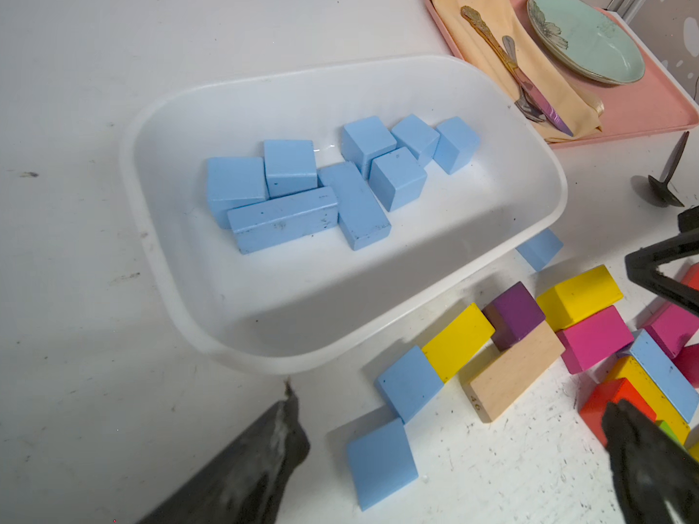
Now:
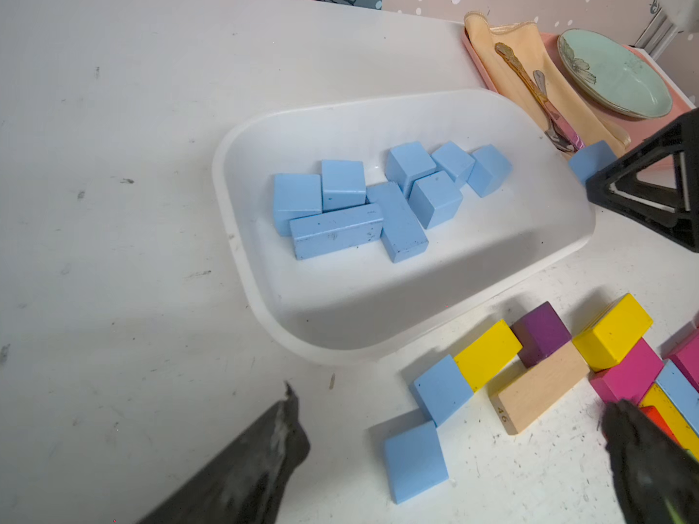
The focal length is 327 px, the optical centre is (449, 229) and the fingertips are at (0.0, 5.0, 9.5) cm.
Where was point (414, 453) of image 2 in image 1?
[381, 453]
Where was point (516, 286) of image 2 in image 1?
[488, 266]
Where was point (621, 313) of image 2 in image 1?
[593, 286]
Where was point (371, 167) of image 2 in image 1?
[325, 146]
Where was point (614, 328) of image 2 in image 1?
[586, 301]
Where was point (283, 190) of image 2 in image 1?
[218, 177]
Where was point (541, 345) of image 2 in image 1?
[514, 328]
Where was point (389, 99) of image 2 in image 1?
[338, 68]
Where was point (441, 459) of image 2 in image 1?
[410, 457]
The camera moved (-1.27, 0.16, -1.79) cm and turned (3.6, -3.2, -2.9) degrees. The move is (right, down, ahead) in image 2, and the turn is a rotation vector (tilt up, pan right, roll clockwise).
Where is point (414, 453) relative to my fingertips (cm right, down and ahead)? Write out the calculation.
Same point in image 1: (381, 453)
Lens distortion: small
Corrected for the turn = (381, 453) rotated by (-3.6, 3.2, 2.9) degrees = (385, 478)
Parallax in x = 385 − 414 = -29 px
Pixels from centre = 385 − 449 = -64 px
Depth = (focal length × move right − pixels from centre × move ahead) / parallax = (327 × (-1.27) − (-64) × (-1.79)) / (-29) = (-415.29 − 114.56) / (-29) = -529.85 / (-29) = 18.3 cm
Right of the camera ≈ -1.9 cm
Down from the camera ≈ 11.7 cm
From the fingertips = (right, down, depth) − fingertips = (-1.9, 11.7, 18.3) − (0.0, 5.0, 9.5) = (-1.9, 6.7, 8.8) cm
Would closing now pinch that exact spot? no
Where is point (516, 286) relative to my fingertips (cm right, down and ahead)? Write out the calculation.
Same point in image 1: (488, 266)
Lens distortion: small
Corrected for the turn = (488, 266) rotated by (-3.6, 3.2, 2.9) degrees = (505, 290)
Parallax in x = 505 − 516 = -11 px
Pixels from centre = 505 − 449 = 56 px
Depth = (focal length × move right − pixels from centre × move ahead) / parallax = (327 × (-1.27) − 56 × (-1.79)) / (-11) = (-415.29 − (-100.24)) / (-11) = -315.05 / (-11) = 28.6 cm
Right of the camera ≈ 5.9 cm
Down from the camera ≈ 4.6 cm
From the fingertips = (right, down, depth) − fingertips = (5.9, 4.6, 28.6) − (0.0, 5.0, 9.5) = (5.9, -0.4, 19.1) cm
Would closing now pinch that exact spot? no
